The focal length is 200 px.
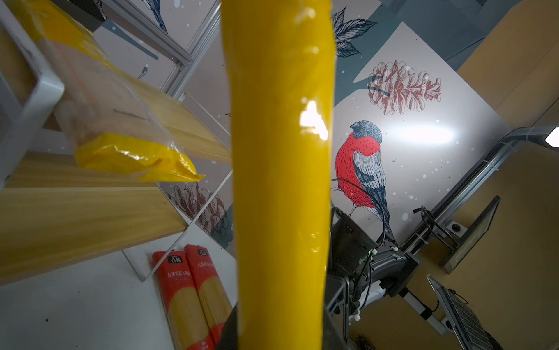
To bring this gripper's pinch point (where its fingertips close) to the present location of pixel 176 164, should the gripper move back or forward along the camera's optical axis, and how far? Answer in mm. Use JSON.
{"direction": "forward", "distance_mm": 74}

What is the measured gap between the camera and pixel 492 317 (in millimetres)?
737

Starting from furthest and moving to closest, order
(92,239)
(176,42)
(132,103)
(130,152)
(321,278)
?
(176,42), (92,239), (132,103), (130,152), (321,278)

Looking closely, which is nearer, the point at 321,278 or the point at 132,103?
the point at 321,278

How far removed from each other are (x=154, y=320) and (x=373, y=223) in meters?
0.698

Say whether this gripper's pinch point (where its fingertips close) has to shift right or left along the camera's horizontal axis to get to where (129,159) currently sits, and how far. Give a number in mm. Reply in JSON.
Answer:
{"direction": "left", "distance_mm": 99}

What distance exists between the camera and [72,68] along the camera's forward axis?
153 mm

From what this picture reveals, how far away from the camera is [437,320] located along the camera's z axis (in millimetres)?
665

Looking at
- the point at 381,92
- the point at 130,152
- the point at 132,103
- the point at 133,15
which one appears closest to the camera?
the point at 130,152

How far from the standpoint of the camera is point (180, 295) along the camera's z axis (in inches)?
17.32

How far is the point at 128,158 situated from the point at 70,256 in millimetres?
213

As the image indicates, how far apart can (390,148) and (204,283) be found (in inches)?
27.55

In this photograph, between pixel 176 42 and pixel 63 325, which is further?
pixel 176 42

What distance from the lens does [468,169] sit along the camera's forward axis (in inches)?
26.69

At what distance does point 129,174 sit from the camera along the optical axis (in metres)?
0.139

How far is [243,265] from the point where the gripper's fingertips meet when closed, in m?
0.041

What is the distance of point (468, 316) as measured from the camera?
0.590 meters

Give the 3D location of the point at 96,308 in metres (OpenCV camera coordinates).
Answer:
(-0.322, 0.228, 0.347)

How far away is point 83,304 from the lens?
34.0cm

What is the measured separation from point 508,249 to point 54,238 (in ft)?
4.123

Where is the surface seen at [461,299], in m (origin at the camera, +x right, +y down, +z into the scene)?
(0.620, 0.406, 0.664)

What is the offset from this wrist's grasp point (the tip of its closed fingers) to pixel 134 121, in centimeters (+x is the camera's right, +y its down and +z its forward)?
(-11.1, -8.7, 5.8)

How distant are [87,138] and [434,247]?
0.960 metres

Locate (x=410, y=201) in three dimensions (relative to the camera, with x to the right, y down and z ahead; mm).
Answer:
(477, 102, 708)

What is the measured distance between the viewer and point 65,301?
12.88 inches

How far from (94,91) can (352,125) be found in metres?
0.675

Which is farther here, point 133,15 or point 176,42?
point 176,42
